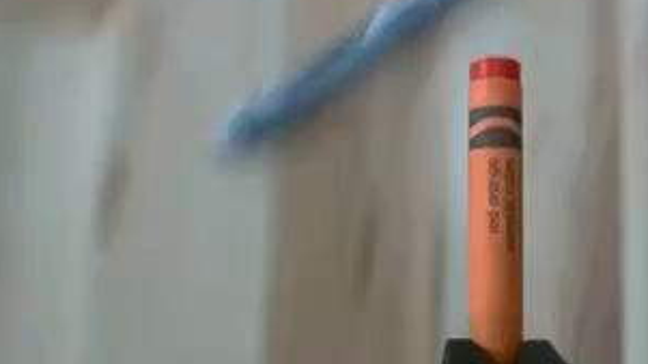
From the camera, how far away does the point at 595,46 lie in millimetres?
173

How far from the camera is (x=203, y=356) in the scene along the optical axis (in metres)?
0.171

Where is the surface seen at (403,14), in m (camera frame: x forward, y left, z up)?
(0.182, -0.021, 0.042)

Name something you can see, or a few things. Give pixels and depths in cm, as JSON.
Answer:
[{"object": "orange crayon", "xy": [496, 207], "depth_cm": 10.0}]

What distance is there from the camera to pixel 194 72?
187mm

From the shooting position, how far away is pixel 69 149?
0.187 m

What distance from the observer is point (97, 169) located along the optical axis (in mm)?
185

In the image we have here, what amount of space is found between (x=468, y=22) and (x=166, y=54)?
3.02 inches

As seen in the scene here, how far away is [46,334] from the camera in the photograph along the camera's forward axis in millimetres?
178

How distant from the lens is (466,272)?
166mm

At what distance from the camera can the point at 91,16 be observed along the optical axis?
0.195 metres

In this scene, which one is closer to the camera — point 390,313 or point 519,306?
point 519,306

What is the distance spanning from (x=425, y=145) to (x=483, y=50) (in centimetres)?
2.9

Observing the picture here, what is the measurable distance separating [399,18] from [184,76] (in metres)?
0.056

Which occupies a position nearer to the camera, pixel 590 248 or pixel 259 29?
pixel 590 248

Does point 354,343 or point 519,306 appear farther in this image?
point 354,343

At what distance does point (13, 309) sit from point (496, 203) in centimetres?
13.1

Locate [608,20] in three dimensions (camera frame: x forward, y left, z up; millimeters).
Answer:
(174, -73, 42)
